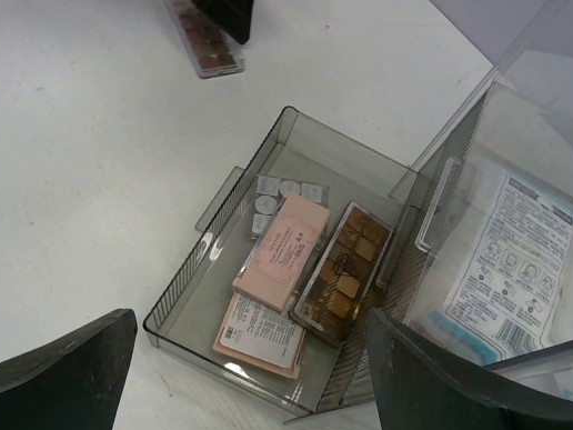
With respect to the gripper, is the brown palette at (328, 305) located on the left or on the right?

Right

What is the remaining forward travel for the fingers to reach the brown palette at (328, 305)?

12.4 cm

